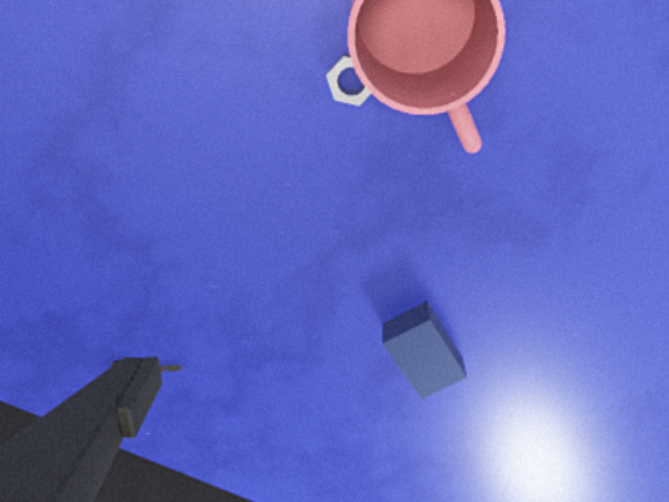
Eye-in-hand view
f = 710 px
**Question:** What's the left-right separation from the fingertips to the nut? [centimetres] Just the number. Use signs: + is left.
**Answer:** +4.4

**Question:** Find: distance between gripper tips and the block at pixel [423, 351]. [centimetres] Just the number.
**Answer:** 34.9

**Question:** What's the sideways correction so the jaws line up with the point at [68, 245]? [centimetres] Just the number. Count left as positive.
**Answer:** +22.3

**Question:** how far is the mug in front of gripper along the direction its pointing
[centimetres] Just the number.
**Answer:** 31.2

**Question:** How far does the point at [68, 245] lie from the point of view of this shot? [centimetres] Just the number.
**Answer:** 46.3

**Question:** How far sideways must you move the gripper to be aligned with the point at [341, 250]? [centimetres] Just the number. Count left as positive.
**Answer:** +4.6

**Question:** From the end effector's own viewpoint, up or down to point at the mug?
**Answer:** up

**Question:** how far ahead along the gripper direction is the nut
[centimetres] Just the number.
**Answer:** 30.0

